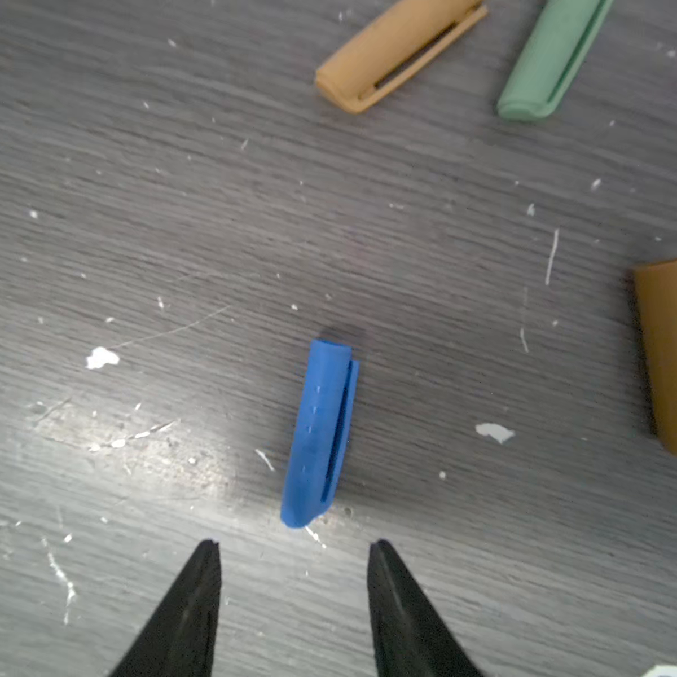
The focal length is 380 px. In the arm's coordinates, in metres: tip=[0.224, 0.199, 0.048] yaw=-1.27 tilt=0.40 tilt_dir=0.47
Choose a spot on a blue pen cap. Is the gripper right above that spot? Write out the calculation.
Blue pen cap: pixel (321, 432)
Going straight down, the gripper lands at: (297, 503)
Error right in the picture ≈ 0.008 m
Error up in the picture ≈ 0.022 m
Picture right, in the arm's axes = (cos(yaw), sin(yaw)) = (cos(-1.27), sin(-1.27)) = (0.296, -0.955)
Picture up, in the arm's axes = (-sin(yaw), cos(yaw)) = (0.955, 0.296)
Move = error right × picture right + error up × picture up = 0.008 × (0.296, -0.955) + 0.022 × (0.955, 0.296) = (0.023, -0.001) m
New position = tip + move = (0.224, 0.199) + (0.023, -0.001) = (0.247, 0.198) m
Length of the move = √(0.023² + (-0.001)²) = 0.023 m
Lined up (within 0.02 m)? 0.023 ≥ 0.02, so no
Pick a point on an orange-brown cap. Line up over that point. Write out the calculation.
Orange-brown cap: pixel (671, 356)
Going straight down, the gripper lands at: (297, 503)
Error right in the picture ≈ 0.115 m
Error up in the picture ≈ 0.045 m
Picture right, in the arm's axes = (cos(yaw), sin(yaw)) = (cos(-1.27), sin(-1.27)) = (0.296, -0.955)
Picture up, in the arm's axes = (-sin(yaw), cos(yaw)) = (0.955, 0.296)
Move = error right × picture right + error up × picture up = 0.115 × (0.296, -0.955) + 0.045 × (0.955, 0.296) = (0.077, -0.097) m
New position = tip + move = (0.224, 0.199) + (0.077, -0.097) = (0.301, 0.102) m
Length of the move = √(0.077² + (-0.097)²) = 0.124 m
Lined up already (within 0.02 m)? 0.124 ≥ 0.02, so no
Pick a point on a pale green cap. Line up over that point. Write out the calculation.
Pale green cap: pixel (547, 57)
Going straight down, the gripper lands at: (297, 503)
Error right in the picture ≈ 0.073 m
Error up in the picture ≈ 0.126 m
Picture right, in the arm's axes = (cos(yaw), sin(yaw)) = (cos(-1.27), sin(-1.27)) = (0.296, -0.955)
Picture up, in the arm's axes = (-sin(yaw), cos(yaw)) = (0.955, 0.296)
Move = error right × picture right + error up × picture up = 0.073 × (0.296, -0.955) + 0.126 × (0.955, 0.296) = (0.142, -0.032) m
New position = tip + move = (0.224, 0.199) + (0.142, -0.032) = (0.366, 0.167) m
Length of the move = √(0.142² + (-0.032)²) = 0.146 m
Lined up already (within 0.02 m)? 0.146 ≥ 0.02, so no
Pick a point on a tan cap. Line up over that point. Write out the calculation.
Tan cap: pixel (400, 55)
Going straight down, the gripper lands at: (297, 503)
Error right in the picture ≈ 0.031 m
Error up in the picture ≈ 0.129 m
Picture right, in the arm's axes = (cos(yaw), sin(yaw)) = (cos(-1.27), sin(-1.27)) = (0.296, -0.955)
Picture up, in the arm's axes = (-sin(yaw), cos(yaw)) = (0.955, 0.296)
Move = error right × picture right + error up × picture up = 0.031 × (0.296, -0.955) + 0.129 × (0.955, 0.296) = (0.132, 0.009) m
New position = tip + move = (0.224, 0.199) + (0.132, 0.009) = (0.356, 0.208) m
Length of the move = √(0.132² + 0.009²) = 0.132 m
Lined up already (within 0.02 m)? 0.132 ≥ 0.02, so no
